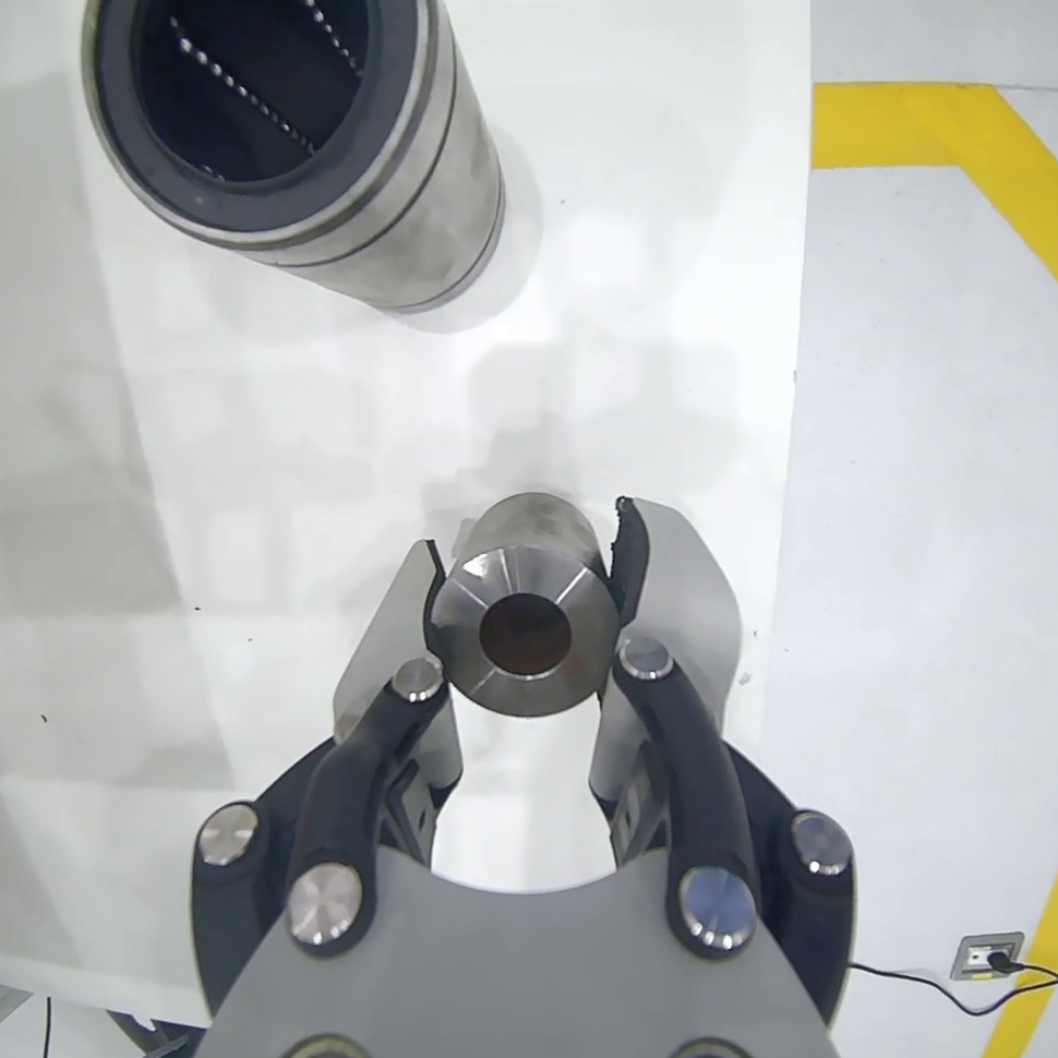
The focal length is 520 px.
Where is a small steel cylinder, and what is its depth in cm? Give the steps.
Location: (527, 635)
Endpoints: (435, 632), (605, 584)
Span in pixels = √((605 − 435)² + (632 − 584)²) = 177 px
Physical span ≈ 3.4 cm
Depth = focal length × physical span / span in pixels = 520 × 3.4 / 177 = 10.0 cm
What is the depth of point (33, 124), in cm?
12.7
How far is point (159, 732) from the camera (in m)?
0.186
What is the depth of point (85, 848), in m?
0.210
